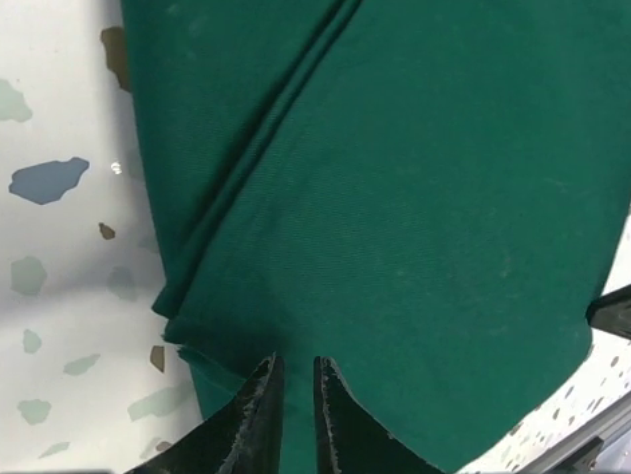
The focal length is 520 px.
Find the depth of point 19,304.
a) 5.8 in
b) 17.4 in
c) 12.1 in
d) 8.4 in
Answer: a) 5.8 in
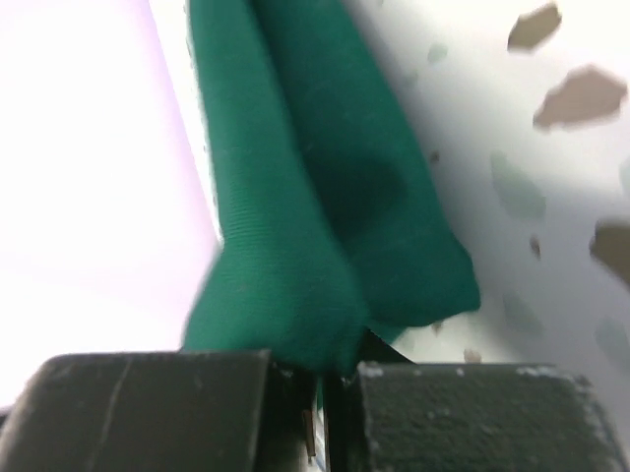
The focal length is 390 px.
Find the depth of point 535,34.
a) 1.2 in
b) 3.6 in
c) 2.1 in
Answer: b) 3.6 in
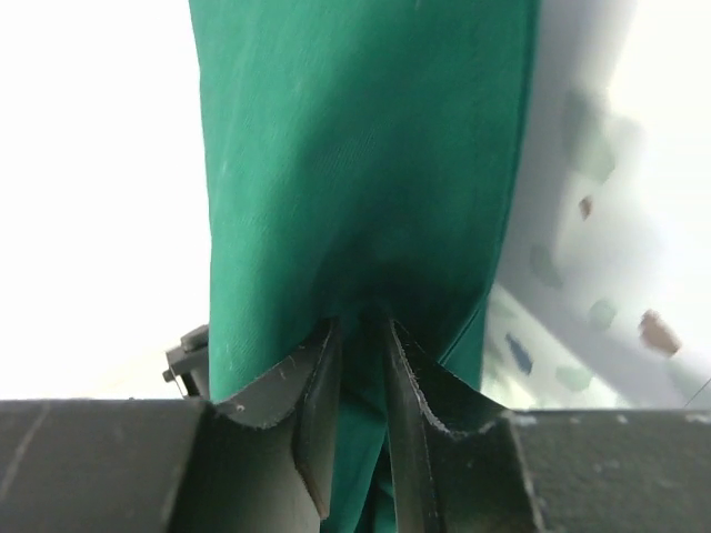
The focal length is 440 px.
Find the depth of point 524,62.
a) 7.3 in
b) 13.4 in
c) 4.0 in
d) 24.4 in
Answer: c) 4.0 in
